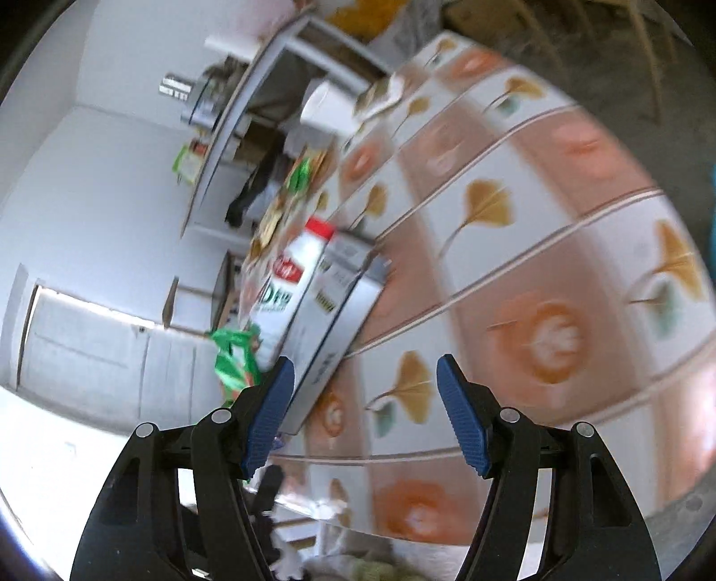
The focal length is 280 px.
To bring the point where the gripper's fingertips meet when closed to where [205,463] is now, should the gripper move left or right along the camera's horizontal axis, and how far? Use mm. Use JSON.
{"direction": "left", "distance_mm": 41}

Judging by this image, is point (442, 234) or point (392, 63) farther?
point (392, 63)

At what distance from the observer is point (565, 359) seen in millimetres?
121

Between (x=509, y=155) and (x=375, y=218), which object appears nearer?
(x=509, y=155)

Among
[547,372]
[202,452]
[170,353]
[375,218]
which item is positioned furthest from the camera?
[170,353]

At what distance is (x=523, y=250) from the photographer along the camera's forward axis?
0.514ft

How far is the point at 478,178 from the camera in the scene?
19.3 cm

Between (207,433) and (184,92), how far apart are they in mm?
1228

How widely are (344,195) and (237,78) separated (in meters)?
0.631

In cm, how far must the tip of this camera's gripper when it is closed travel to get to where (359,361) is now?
12.8

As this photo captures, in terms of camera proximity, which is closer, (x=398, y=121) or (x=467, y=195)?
(x=467, y=195)

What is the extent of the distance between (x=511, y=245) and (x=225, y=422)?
184mm

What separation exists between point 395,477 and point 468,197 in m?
0.231

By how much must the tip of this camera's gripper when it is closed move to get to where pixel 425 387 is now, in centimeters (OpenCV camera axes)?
(4.4, 3.0, 6.3)

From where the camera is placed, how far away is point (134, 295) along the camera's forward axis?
1470 mm

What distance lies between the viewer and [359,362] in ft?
0.835

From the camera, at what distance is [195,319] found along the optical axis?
5.745ft

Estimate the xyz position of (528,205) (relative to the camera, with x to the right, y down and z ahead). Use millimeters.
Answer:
(111, -62, 157)

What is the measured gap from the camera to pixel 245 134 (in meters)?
1.619

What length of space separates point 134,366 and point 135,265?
0.752 meters

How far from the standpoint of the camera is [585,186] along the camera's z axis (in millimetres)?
122

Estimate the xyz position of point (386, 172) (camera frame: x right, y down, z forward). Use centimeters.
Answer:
(2.5, -14.0, 29.2)

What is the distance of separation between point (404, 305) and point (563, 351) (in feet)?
0.435

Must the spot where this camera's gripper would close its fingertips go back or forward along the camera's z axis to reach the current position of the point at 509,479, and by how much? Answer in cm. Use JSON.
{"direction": "back", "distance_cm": 8.2}

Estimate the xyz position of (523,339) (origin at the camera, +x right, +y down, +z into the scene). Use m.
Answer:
(0.094, 0.026, 0.144)

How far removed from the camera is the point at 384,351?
0.233 m

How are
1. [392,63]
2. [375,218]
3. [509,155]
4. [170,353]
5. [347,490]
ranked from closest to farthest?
[509,155], [347,490], [375,218], [392,63], [170,353]
